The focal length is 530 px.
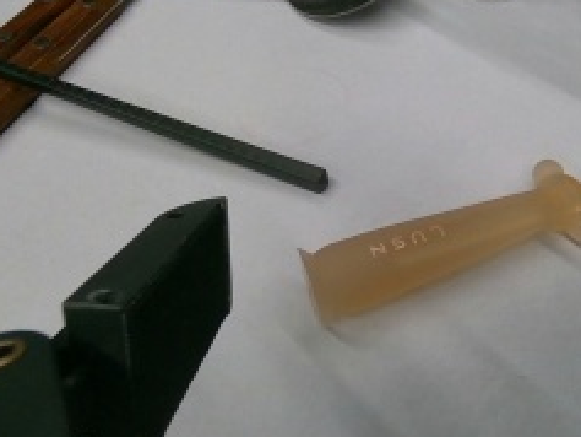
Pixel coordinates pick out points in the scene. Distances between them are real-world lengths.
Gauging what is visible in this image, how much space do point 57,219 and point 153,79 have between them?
0.207 ft

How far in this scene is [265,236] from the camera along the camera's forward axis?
0.505 ft

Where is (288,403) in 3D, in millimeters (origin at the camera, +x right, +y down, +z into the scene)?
(0, 42, 126)

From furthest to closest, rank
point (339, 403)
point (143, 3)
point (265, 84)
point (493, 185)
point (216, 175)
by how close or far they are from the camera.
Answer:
point (143, 3) > point (265, 84) > point (216, 175) > point (493, 185) > point (339, 403)

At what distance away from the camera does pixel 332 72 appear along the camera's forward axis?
189mm

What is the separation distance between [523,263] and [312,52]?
110 mm

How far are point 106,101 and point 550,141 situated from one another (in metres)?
0.148

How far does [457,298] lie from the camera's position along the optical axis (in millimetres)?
133

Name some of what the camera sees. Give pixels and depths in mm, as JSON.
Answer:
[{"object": "plastic spoon", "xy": [518, 222], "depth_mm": 133}]

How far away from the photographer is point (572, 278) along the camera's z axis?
13.0 cm

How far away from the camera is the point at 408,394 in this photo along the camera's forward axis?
122 millimetres

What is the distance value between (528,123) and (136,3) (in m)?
0.171

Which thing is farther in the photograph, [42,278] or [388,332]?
[42,278]

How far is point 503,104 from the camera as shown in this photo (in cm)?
16.7

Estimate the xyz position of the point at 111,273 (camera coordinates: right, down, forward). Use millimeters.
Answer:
(-22, 7, 70)

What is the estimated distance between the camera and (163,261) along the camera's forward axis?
0.072 m

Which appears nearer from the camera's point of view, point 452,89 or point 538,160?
point 538,160

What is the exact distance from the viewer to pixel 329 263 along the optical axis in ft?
0.427
